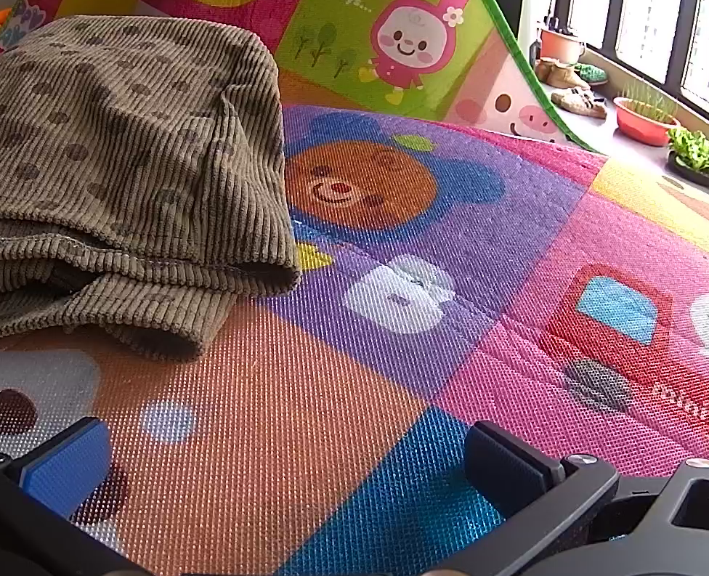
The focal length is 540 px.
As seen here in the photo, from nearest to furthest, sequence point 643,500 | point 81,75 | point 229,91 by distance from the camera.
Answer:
point 643,500
point 81,75
point 229,91

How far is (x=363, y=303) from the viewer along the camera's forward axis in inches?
8.06

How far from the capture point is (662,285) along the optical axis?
0.770 feet

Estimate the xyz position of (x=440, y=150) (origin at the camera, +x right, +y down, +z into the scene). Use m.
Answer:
(0.051, -0.079, 0.306)

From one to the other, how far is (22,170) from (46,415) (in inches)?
4.10

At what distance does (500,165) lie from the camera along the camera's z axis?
0.30 metres

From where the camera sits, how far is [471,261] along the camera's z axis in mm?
236

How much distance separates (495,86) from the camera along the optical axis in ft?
1.78

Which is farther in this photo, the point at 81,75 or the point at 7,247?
the point at 81,75

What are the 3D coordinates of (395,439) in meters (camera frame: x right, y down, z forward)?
(0.013, 0.045, 0.157)

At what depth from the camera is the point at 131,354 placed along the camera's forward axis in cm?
17.3

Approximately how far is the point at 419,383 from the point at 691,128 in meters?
2.54

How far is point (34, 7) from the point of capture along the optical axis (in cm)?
62.6

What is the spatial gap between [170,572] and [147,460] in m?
0.04

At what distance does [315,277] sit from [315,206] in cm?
5.9

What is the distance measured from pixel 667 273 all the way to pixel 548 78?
2764mm

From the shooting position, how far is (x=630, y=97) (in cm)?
243.6

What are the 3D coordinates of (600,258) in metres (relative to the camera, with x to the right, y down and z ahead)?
(0.120, -0.015, 0.246)

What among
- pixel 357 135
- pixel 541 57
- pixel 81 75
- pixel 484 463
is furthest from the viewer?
pixel 541 57

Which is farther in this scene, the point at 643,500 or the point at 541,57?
the point at 541,57

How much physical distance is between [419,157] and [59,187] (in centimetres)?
19.0

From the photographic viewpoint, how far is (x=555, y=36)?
2.74 m

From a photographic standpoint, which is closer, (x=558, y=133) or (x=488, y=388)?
(x=488, y=388)
